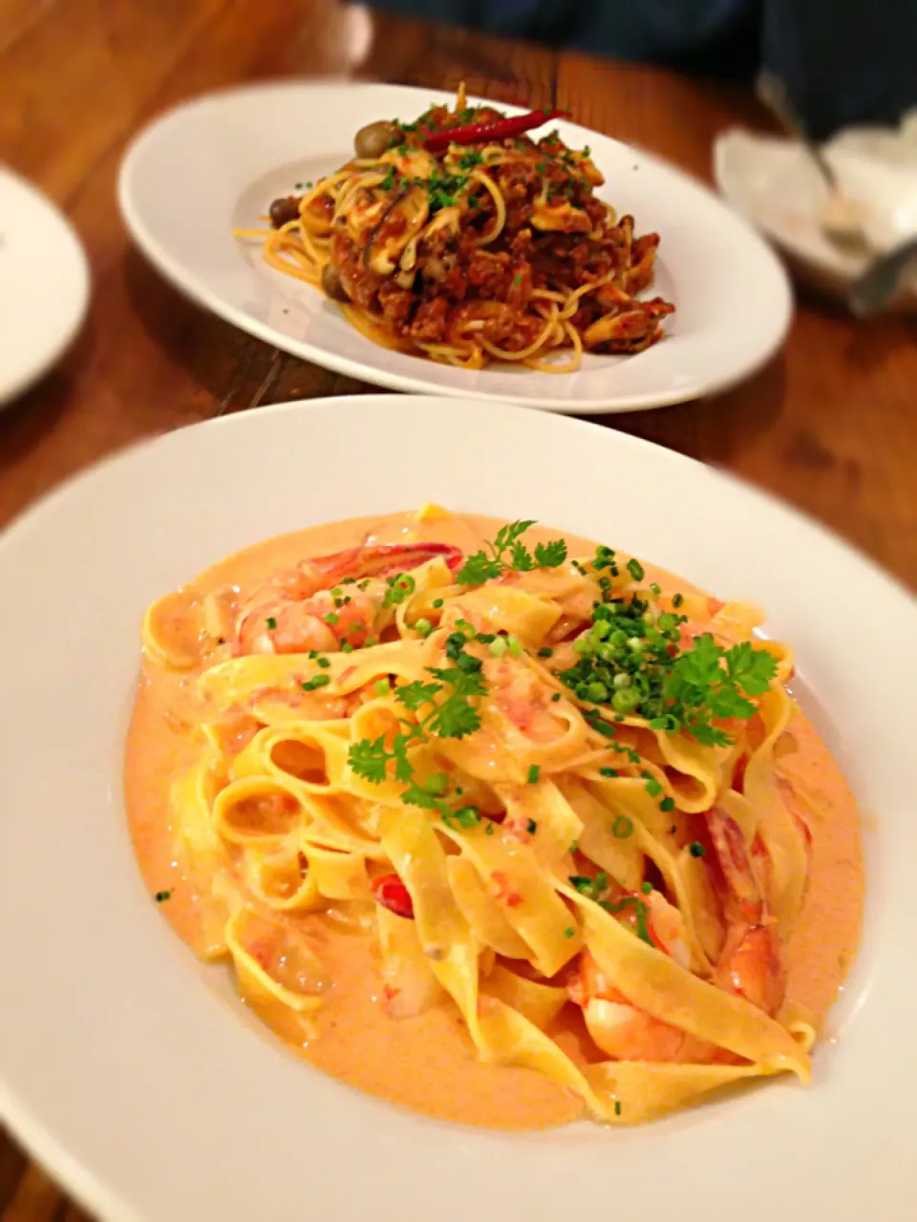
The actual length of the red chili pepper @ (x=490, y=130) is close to 0.057 meters.
